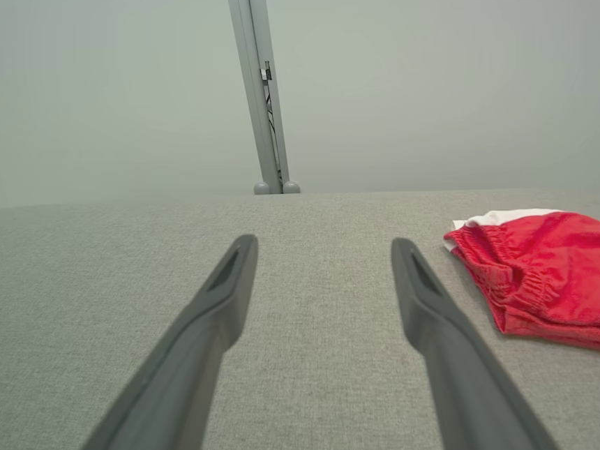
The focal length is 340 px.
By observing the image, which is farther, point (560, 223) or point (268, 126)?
point (268, 126)

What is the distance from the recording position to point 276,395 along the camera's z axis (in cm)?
22.7

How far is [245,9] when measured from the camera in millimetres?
611

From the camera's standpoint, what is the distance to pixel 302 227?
39.3 centimetres

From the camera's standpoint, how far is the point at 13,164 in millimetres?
880

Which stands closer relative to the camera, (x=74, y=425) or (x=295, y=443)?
(x=295, y=443)

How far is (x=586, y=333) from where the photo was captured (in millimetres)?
214

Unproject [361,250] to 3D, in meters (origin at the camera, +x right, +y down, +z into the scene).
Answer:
(0.062, 0.026, 0.339)

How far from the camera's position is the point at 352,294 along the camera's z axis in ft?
0.953

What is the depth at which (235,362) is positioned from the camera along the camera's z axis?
25.0 centimetres

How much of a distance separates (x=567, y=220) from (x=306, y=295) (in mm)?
252

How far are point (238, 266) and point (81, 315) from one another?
0.952 feet

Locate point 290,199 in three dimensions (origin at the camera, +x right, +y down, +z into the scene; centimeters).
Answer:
(-1.4, -3.6, 47.0)

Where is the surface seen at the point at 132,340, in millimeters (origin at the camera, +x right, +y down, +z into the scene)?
(-135, 92, 279)

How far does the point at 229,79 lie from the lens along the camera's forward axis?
26.76 inches

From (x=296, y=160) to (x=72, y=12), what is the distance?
506 mm

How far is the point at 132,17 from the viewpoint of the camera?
64.5cm

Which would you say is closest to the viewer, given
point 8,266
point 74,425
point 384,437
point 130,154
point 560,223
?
point 384,437

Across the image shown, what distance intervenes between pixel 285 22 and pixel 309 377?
23.66 inches

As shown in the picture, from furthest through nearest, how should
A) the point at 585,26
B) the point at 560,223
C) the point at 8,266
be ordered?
the point at 585,26 > the point at 8,266 > the point at 560,223

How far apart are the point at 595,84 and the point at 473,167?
0.253 m

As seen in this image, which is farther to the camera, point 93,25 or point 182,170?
point 182,170

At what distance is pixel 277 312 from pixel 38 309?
0.228 meters
